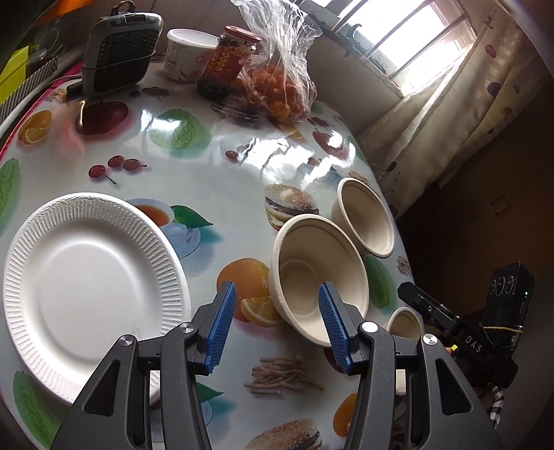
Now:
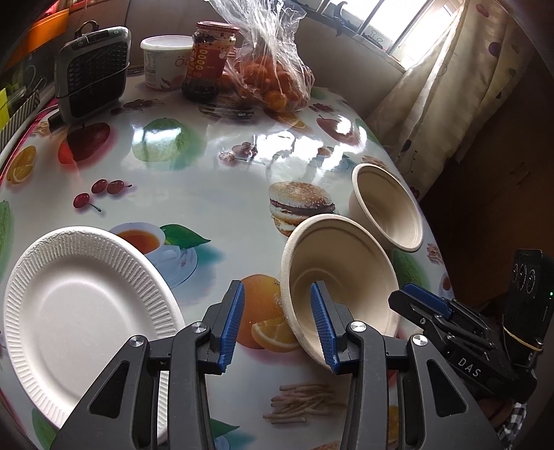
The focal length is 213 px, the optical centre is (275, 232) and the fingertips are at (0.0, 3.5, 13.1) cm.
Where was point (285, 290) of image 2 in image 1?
[275, 276]
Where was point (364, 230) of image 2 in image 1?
[343, 233]
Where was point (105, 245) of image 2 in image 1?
[123, 214]
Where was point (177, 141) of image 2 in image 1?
[190, 132]
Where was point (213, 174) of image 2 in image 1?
[218, 167]
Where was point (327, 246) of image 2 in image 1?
[309, 242]
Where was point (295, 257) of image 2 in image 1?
[283, 248]
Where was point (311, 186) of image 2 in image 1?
[300, 191]
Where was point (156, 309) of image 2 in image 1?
[164, 274]
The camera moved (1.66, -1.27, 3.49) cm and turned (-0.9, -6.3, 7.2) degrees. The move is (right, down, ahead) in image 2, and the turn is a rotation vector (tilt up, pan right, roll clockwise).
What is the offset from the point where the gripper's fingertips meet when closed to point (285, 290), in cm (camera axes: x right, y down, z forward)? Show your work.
Match in image 1: (275, 276)
Lens distortion: small
Corrected for the turn = (275, 276) rotated by (0.9, 6.3, -7.2) degrees = (304, 271)
Shift in x = 304 - 285 = 19 px
Pixels from centre = 304 - 275 = 29 px
Depth = (focal length * move right - pixels from centre * move ahead) / shift = (213 * 1.66 - 29 * 3.49) / 19 = (353.58 - 101.21) / 19 = 252.37 / 19 = 13.3 cm
Right of the camera = (x - centre x) * depth / focal length = (285 - 275) * 13.3 / 213 = 0.6 cm
Down from the camera = (y - centre y) * depth / focal length = (290 - 232) * 13.3 / 213 = 3.6 cm
From the fingertips = (right, down, depth) - fingertips = (0.6, 3.6, 13.3) - (0.0, 3.5, 13.1) = (0.6, 0.1, 0.2) cm
Between the fingers? yes
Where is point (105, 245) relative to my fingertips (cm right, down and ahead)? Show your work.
Match in image 1: (123, 214)
Lens distortion: too large to triangulate
Estimated depth ≈ 12.2 cm
Right of the camera ≈ -12.8 cm
Down from the camera ≈ 1.0 cm
From the fingertips = (right, down, depth) - fingertips = (-12.8, 1.0, 12.2) - (0.0, 3.5, 13.1) = (-12.8, -2.5, -0.9) cm
Between the fingers? no
